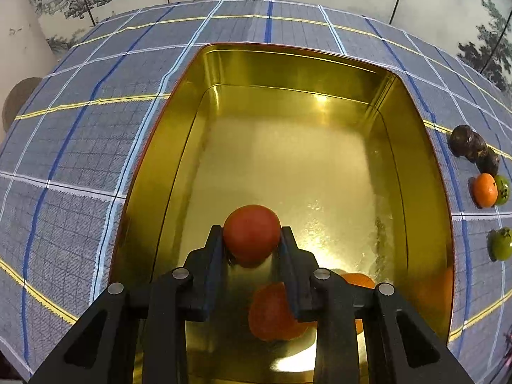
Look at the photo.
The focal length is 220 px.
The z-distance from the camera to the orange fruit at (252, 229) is 10.5 centimeters.
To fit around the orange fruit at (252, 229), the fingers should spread 3.1 centimeters.
